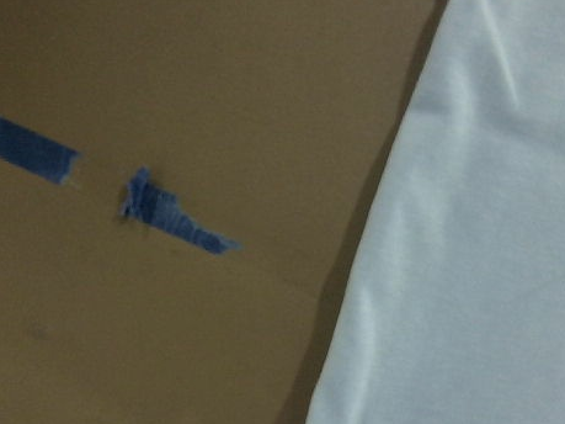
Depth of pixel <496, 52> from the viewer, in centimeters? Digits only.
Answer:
15.6
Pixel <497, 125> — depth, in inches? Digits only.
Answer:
6.2
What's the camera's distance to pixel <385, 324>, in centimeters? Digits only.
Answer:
15.7
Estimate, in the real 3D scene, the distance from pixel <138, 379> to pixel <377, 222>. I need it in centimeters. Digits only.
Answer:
7.8
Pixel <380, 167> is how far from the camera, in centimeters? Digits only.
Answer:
15.6
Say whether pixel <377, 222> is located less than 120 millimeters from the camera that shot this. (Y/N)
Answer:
N
